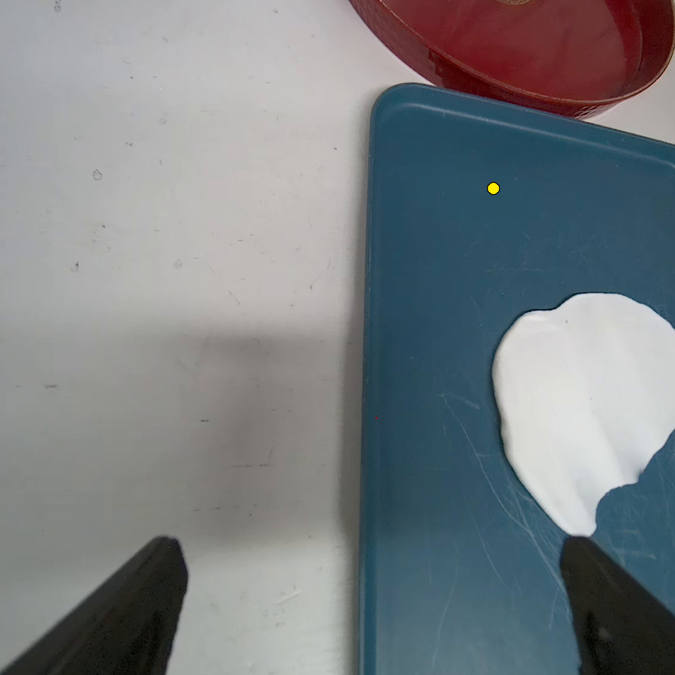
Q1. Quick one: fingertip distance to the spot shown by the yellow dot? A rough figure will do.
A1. 22 cm.

